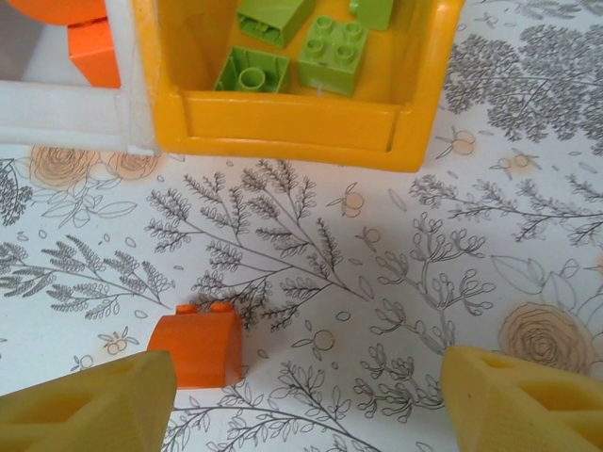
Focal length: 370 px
Input: To centre the white container at (51, 107) in the frame, would a right or left pan of the camera help?
Output: Left.
Input: Which vertical edge of the picture, right or left, is furthest from the white container at (51, 107)?
Output: Right.
